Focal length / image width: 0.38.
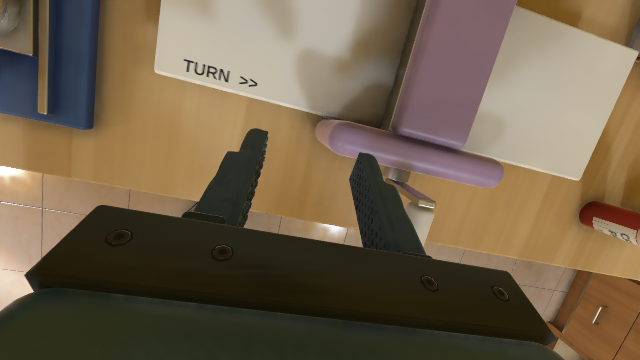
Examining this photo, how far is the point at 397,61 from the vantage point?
241 mm

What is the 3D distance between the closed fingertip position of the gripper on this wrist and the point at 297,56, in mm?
124

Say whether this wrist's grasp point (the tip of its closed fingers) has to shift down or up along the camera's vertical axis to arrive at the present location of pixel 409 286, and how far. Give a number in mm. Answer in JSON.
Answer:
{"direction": "down", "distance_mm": 39}

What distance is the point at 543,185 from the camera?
359 millimetres

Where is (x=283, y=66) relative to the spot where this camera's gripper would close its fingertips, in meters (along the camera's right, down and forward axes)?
(-0.027, -0.086, 0.078)

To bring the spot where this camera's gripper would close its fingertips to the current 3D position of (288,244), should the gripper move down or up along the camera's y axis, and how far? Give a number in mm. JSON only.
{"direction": "down", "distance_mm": 29}

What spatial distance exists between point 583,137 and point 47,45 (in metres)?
0.54

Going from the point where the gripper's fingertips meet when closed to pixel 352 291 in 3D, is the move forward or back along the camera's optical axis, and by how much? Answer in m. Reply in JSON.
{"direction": "back", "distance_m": 0.094}

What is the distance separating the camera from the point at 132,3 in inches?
10.11

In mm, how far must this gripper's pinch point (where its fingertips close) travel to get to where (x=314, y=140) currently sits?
160

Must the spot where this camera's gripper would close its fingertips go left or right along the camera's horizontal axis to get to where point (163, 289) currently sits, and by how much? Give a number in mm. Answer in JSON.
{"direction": "left", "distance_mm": 24}

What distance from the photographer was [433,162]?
0.651 ft

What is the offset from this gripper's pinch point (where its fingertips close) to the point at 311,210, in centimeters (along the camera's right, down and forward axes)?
(-0.6, 5.2, 17.7)

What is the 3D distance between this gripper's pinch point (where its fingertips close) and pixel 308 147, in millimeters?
160

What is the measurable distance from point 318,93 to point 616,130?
416 mm

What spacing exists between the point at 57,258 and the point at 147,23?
0.30 meters

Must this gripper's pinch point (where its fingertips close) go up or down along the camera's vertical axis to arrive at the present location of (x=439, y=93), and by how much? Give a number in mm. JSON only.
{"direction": "up", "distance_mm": 48}

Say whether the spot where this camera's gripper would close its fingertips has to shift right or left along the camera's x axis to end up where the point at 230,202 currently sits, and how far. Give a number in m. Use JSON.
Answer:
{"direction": "left", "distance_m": 0.025}

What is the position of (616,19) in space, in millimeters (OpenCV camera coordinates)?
(358, -194, 316)

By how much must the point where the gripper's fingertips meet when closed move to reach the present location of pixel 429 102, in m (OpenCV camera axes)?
(0.083, -0.042, 0.035)
